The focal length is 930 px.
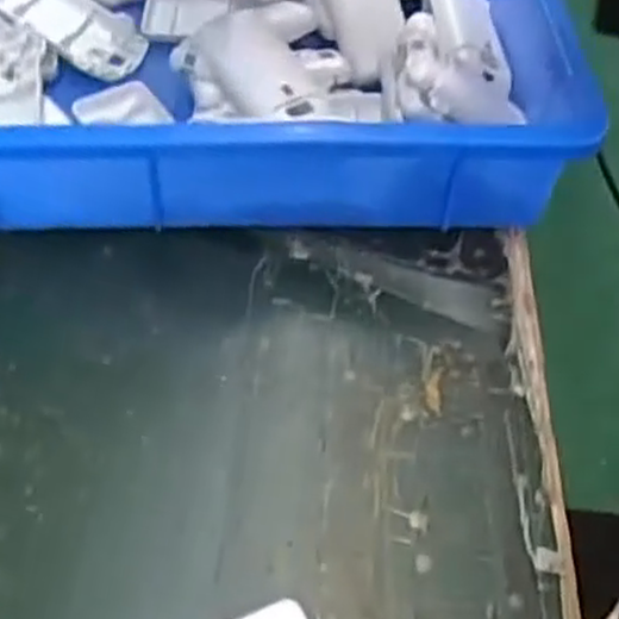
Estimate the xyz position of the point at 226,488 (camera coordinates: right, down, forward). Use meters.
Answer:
(-0.036, 0.076, 0.401)

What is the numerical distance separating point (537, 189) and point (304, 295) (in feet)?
0.416

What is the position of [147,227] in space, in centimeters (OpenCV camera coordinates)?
(-8.5, -4.3, 47.9)

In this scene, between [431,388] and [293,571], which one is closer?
[293,571]

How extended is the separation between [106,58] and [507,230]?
0.266 meters

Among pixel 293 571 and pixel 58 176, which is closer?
pixel 293 571

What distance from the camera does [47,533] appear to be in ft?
1.279

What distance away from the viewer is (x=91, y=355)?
17.40 inches

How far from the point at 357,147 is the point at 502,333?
0.117 meters

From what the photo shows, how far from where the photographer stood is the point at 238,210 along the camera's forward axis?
0.470 metres

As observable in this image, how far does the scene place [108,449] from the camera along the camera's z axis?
412 mm

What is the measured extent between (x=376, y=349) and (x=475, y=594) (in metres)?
0.121

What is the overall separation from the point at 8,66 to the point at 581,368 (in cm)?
101.3

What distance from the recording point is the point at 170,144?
0.423m

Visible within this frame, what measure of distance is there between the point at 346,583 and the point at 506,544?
0.226 feet

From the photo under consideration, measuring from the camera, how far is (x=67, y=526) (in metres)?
0.391

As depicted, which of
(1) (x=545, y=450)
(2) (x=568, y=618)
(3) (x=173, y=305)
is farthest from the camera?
(3) (x=173, y=305)

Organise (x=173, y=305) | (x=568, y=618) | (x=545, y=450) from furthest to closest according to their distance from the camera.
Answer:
(x=173, y=305), (x=545, y=450), (x=568, y=618)

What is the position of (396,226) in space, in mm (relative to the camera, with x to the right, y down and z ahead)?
(46, -44, 487)

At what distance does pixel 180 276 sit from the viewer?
47.1 cm

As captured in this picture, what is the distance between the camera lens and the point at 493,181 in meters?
0.452

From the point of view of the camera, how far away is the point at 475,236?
0.497m
